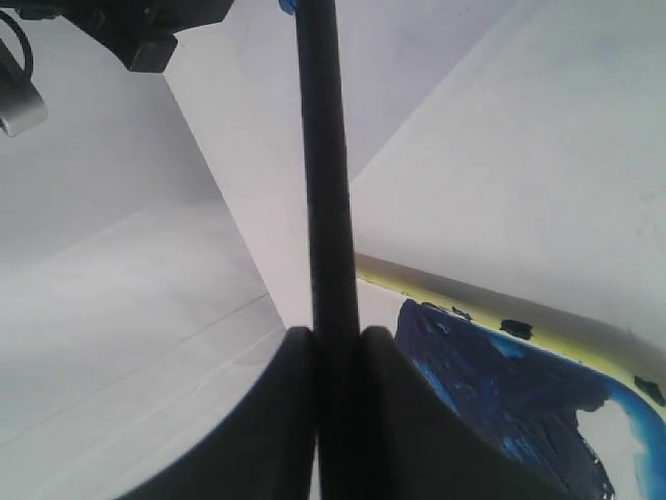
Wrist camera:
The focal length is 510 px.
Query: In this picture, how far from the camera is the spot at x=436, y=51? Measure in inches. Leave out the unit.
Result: 8
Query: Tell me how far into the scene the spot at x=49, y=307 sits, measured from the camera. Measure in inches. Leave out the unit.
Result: 23
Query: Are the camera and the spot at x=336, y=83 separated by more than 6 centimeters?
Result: Yes
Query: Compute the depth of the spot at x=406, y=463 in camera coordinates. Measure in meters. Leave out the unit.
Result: 0.07
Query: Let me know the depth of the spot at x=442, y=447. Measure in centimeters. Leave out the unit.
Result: 7
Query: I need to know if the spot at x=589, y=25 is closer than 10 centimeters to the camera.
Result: No
